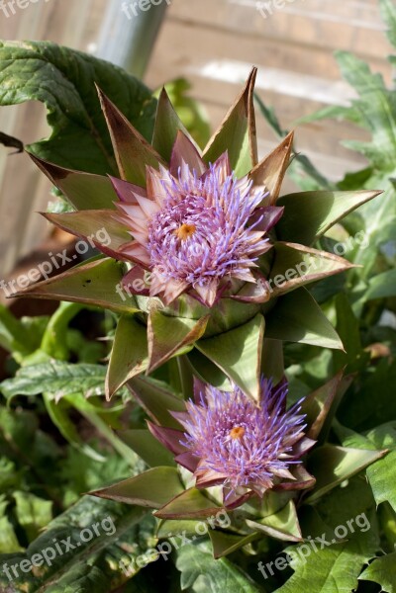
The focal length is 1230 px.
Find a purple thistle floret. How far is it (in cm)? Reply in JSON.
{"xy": [195, 227], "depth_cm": 51.6}
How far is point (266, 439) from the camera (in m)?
0.56
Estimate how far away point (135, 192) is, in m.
0.53
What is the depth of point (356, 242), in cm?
70.7
